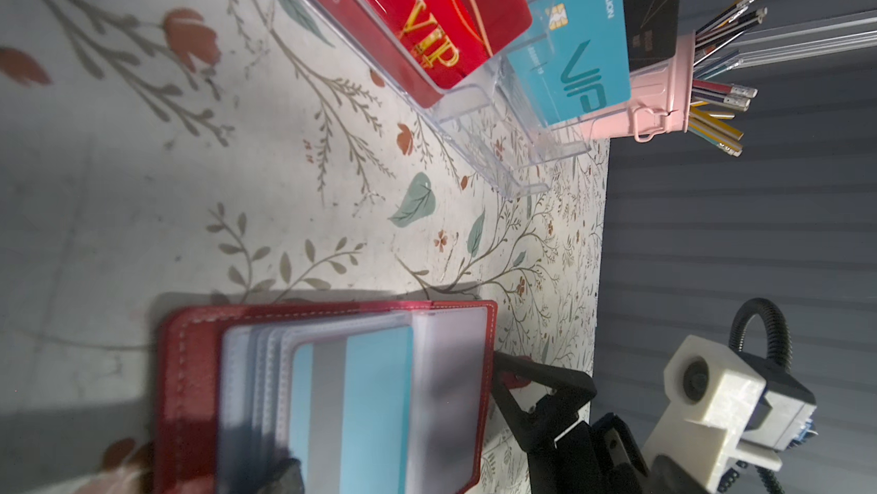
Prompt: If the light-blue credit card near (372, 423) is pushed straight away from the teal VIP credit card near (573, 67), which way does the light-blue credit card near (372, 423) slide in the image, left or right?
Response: Left.

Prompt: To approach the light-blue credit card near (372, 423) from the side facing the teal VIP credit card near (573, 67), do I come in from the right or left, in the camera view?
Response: Right.

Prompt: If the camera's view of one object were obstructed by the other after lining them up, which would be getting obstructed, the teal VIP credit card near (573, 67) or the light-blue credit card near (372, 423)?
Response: The teal VIP credit card.

